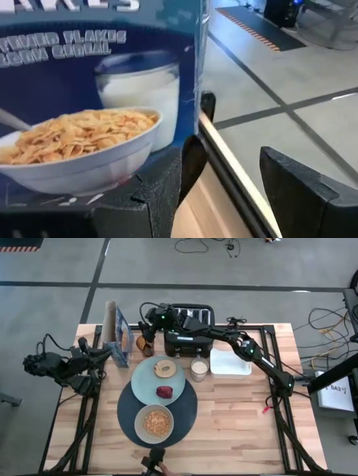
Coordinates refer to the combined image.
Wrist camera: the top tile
Depth-wise, along the approach, the blue cereal box at (90, 88) lies in front of the fingers by 0.062 m.
I need to move sideways to line up with the blue cereal box at (90, 88), and the move is 0.093 m to the left.
From the hand camera's perspective, the blue cereal box at (90, 88) is offset from the gripper centerline by 0.022 m up.
